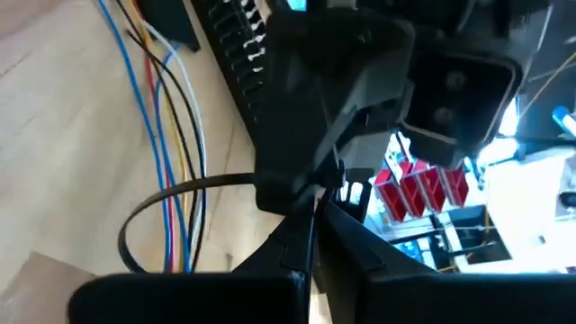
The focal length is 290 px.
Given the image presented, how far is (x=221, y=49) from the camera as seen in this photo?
0.944 ft

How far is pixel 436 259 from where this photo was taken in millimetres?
2733

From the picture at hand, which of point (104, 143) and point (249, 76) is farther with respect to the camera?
point (249, 76)

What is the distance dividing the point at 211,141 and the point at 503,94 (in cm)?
19.5

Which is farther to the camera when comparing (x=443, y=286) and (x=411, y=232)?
(x=411, y=232)

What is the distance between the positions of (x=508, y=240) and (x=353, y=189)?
3.106m

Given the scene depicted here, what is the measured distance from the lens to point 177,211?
18.5 centimetres

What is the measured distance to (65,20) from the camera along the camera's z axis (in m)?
0.160

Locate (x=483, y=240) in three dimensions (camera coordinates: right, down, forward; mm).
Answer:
(1712, 679, 2555)

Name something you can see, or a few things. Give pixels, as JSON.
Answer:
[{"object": "strap", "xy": [216, 183]}, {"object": "black zip tie", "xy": [171, 194]}]

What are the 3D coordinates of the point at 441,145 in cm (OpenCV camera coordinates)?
(8.0, -0.9, 15.3)

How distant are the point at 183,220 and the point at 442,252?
10.009ft

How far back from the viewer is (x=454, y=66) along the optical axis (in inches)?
5.32

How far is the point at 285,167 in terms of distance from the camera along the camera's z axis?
0.080 m

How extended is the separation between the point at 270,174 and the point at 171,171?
13.4 cm

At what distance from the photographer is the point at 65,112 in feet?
0.470

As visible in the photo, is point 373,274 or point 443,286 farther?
point 373,274

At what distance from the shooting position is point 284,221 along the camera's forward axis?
0.277ft
